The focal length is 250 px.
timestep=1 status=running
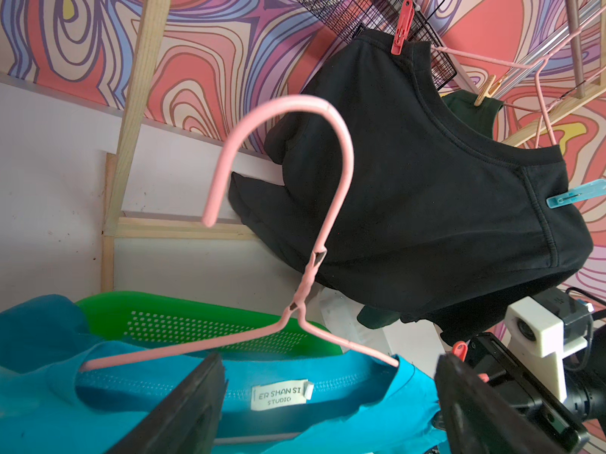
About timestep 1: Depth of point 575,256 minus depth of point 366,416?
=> Roughly 7.6 cm.
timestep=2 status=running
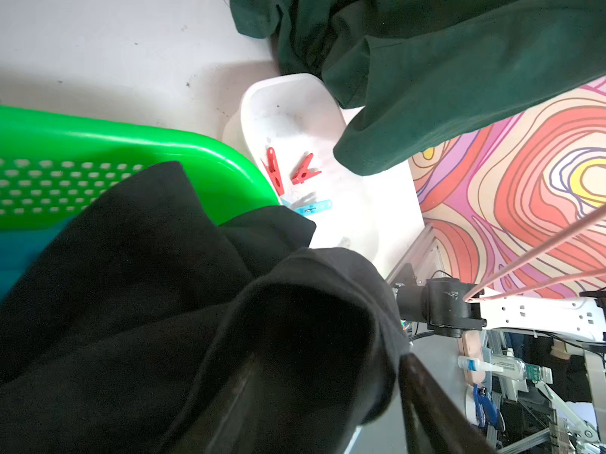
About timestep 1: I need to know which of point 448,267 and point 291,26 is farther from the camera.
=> Point 291,26.
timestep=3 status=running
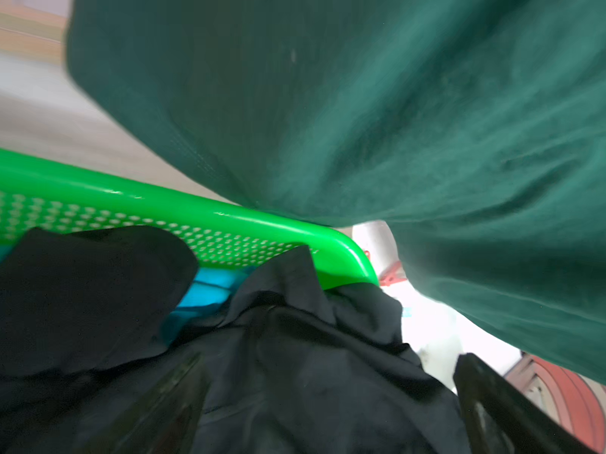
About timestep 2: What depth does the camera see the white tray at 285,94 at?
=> Roughly 30.0 cm.
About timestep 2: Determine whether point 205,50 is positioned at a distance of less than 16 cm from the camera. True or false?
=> False.
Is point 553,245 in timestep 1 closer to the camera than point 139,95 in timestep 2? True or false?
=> False.
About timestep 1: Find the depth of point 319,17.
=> Roughly 49.1 cm.
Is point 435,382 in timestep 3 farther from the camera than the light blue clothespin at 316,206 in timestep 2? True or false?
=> False.
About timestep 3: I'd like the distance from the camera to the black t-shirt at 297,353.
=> Roughly 18.0 cm.
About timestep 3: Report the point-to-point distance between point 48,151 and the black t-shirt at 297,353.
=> Roughly 25.0 cm.
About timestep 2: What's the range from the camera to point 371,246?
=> Roughly 37.8 cm.
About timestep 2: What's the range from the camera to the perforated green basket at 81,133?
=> Roughly 12.9 cm.
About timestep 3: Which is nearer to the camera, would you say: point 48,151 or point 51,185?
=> Point 51,185.
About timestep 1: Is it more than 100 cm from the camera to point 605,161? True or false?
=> False.
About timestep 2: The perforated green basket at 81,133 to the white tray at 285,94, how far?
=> Roughly 21.7 cm.
